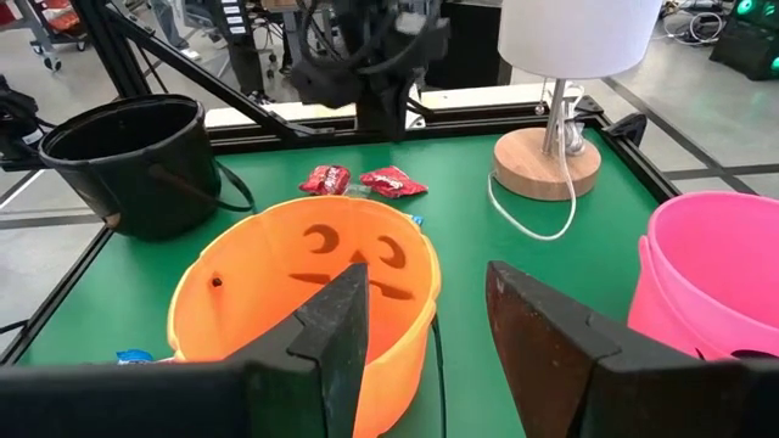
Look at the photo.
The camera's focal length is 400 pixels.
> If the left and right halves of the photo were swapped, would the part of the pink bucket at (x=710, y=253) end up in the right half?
no
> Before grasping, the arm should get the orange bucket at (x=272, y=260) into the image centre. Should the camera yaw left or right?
left
